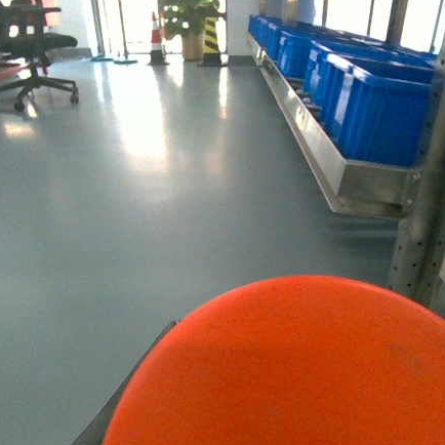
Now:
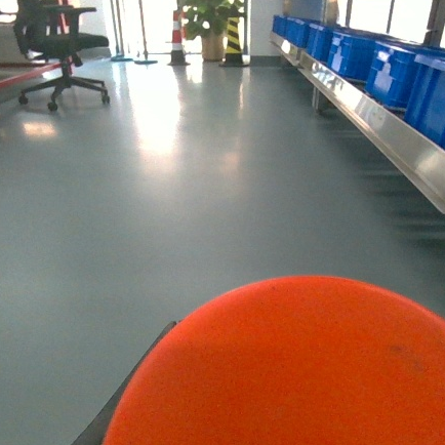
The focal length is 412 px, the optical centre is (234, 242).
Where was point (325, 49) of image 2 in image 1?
[277, 48]
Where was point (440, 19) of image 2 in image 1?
[399, 18]
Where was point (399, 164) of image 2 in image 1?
[312, 163]
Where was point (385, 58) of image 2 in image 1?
[315, 57]
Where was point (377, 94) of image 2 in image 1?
[311, 93]
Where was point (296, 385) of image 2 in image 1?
on the gripper
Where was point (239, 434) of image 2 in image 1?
on the gripper
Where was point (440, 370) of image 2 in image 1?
on the gripper
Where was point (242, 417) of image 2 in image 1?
on the gripper
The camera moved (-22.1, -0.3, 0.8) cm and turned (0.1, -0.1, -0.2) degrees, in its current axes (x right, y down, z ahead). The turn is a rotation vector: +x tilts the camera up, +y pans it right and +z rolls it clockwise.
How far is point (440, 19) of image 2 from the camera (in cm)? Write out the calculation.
In image 1: (399, 18)
Lens distortion: small
Without the rotation = (399, 18) rotated by (-0.1, 0.1, 0.2) degrees = (400, 19)
Parallax in x = 400 - 440 = -40 px
Pixels from centre = 400 - 234 = 166 px
Depth = (focal length * move right - pixels from centre * move ahead) / parallax = (412 * (-22.1) - 166 * 0.8) / (-40) = (-9105.2 - 132.8) / (-40) = -9238 / (-40) = 230.9 cm
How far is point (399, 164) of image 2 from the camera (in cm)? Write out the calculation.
In image 1: (312, 163)
Lens distortion: small
Without the rotation = (312, 163) rotated by (-0.1, 0.1, 0.2) degrees = (313, 164)
Parallax in x = 313 - 399 = -86 px
Pixels from centre = 313 - 234 = 79 px
Depth = (focal length * move right - pixels from centre * move ahead) / parallax = (412 * (-22.1) - 79 * 0.8) / (-86) = (-9105.2 - 63.2) / (-86) = -9168.4 / (-86) = 106.6 cm
